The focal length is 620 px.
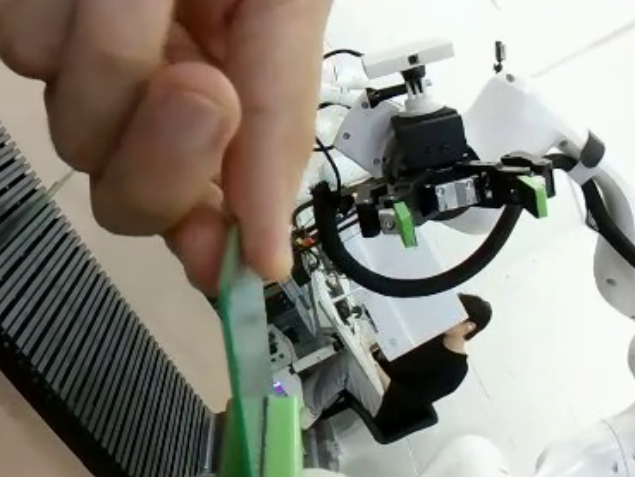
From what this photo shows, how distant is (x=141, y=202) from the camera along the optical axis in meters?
0.13

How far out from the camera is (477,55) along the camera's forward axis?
398.5cm

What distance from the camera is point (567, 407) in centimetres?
345.9

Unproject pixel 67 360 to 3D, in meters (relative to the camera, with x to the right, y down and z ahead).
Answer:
(-0.178, 0.087, 0.417)

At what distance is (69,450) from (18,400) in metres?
0.05

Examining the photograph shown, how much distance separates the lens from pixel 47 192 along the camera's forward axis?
519mm

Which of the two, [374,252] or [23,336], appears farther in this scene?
[374,252]

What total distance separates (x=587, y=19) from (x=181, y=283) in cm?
404.3

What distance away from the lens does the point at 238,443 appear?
0.405 feet

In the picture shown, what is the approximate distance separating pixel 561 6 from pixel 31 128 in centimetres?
408.8

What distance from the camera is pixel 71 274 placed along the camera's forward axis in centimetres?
48.0

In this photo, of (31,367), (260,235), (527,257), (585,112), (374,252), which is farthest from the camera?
(527,257)

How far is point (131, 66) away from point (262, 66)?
0.104ft

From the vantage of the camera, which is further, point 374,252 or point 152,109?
point 374,252

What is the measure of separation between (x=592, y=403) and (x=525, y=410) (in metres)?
0.44

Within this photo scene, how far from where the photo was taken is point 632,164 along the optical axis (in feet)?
14.30

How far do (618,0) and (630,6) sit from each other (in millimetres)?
107

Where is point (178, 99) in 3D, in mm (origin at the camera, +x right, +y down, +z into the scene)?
(-27, -28, 121)

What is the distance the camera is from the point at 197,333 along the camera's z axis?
736mm

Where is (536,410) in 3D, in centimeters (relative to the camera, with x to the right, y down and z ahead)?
(135.8, 103.2, 358.1)

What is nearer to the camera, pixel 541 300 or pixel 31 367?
pixel 31 367

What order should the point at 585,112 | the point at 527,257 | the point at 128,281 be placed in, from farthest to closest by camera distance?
the point at 527,257 > the point at 585,112 > the point at 128,281

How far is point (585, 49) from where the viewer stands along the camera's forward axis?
3.97 m
